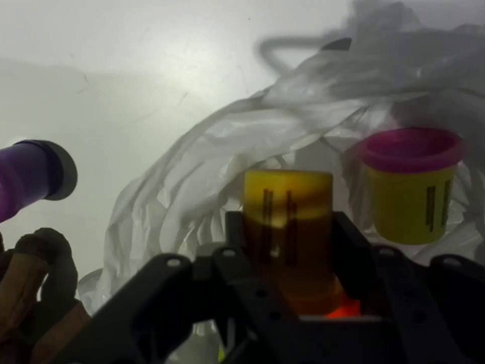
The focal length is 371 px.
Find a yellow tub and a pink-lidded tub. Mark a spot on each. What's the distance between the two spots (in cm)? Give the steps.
Yellow tub: pixel (287, 195), depth ~ 15.6 cm
Pink-lidded tub: pixel (414, 199), depth ~ 19.4 cm
Difference in the image plane ~ 7.3 cm
Depth difference = 19.4 - 15.6 = 3.8 cm
Straight-line distance = sqrt(difference in the image plane**2 + depth difference**2) = sqrt(7.3**2 + 3.8**2) = 8.2 cm
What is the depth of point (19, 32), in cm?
25.2
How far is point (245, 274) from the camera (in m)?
0.11
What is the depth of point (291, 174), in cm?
15.8
